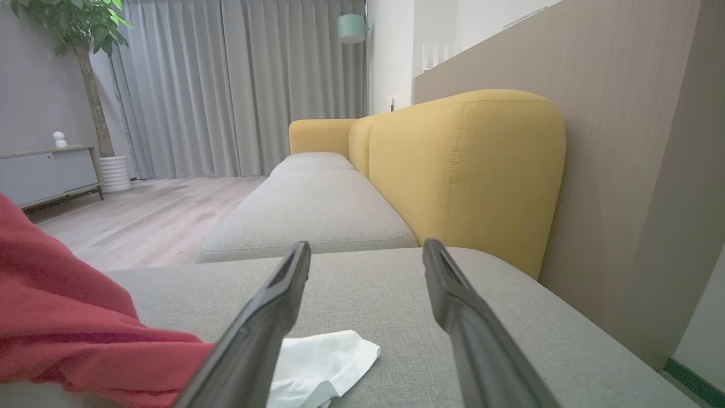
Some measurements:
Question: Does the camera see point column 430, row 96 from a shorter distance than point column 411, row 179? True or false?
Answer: False.

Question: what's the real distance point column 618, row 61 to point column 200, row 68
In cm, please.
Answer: 386 cm.

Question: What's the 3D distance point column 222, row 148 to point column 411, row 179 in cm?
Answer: 335 cm.

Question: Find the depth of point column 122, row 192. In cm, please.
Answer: 278 cm.

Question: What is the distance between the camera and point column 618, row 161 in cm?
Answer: 53 cm.

